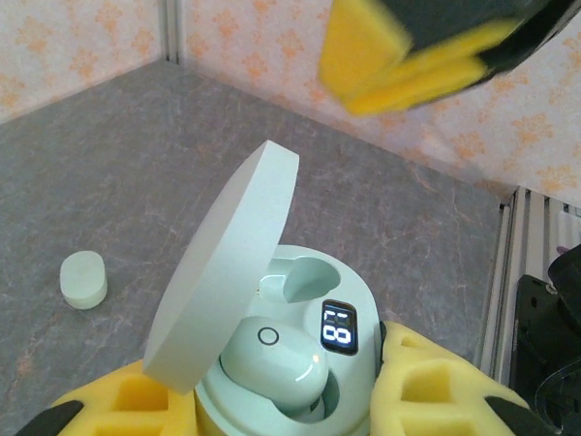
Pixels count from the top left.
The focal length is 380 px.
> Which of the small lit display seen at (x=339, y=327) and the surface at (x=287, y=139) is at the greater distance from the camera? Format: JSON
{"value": "surface at (x=287, y=139)"}
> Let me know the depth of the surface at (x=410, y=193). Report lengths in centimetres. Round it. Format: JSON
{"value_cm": 59}
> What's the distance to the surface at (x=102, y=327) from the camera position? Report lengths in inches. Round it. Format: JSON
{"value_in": 14}
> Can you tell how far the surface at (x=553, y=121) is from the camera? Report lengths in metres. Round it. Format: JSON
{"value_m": 0.57}
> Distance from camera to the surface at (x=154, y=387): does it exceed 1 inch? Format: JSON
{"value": true}
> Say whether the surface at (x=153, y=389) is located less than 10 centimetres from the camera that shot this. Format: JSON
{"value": true}
